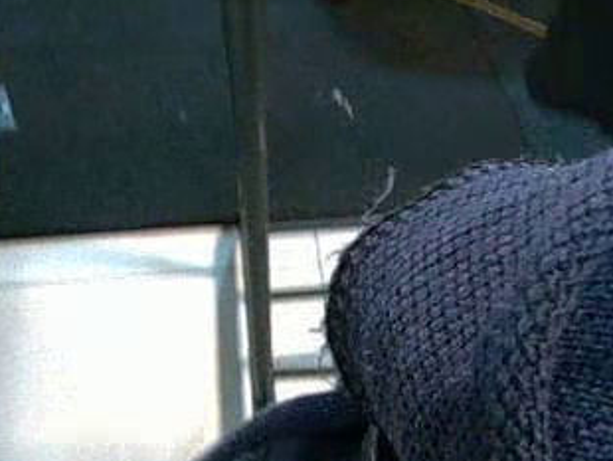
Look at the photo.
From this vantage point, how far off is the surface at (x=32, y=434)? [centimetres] about 96 cm
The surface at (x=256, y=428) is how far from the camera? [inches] about 5 in
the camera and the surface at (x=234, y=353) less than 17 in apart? no
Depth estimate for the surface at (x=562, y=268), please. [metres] about 0.06 m
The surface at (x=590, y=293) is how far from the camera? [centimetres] about 6 cm
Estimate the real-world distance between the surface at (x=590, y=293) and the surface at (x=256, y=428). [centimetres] about 8 cm
